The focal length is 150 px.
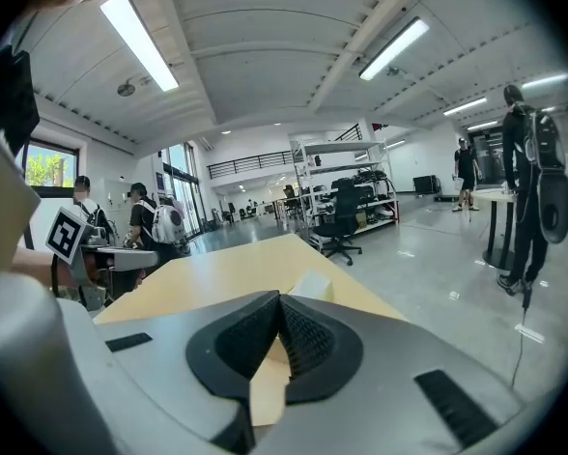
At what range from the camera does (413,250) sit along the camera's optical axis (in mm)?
1641

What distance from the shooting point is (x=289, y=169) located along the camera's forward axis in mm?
4948

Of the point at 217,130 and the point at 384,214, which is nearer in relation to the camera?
the point at 217,130

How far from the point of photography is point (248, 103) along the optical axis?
2.044 m

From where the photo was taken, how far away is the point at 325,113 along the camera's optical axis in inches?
100.99

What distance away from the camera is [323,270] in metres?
0.491

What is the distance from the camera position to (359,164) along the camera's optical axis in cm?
248.4

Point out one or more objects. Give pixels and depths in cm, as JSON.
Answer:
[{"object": "box", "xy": [310, 286], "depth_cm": 21.5}]

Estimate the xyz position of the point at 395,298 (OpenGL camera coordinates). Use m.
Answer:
(1.019, -0.662, -1.075)

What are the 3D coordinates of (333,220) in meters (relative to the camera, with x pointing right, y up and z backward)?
(0.821, 0.109, -2.336)

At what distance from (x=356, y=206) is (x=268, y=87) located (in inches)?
89.69

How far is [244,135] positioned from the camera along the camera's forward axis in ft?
14.503

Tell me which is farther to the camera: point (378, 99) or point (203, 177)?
point (203, 177)

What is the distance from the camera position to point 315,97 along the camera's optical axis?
208.7 centimetres

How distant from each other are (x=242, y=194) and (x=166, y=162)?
9.182 ft

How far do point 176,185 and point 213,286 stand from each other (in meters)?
5.269

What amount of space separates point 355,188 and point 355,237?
113.6 centimetres

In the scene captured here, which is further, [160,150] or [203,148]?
[203,148]
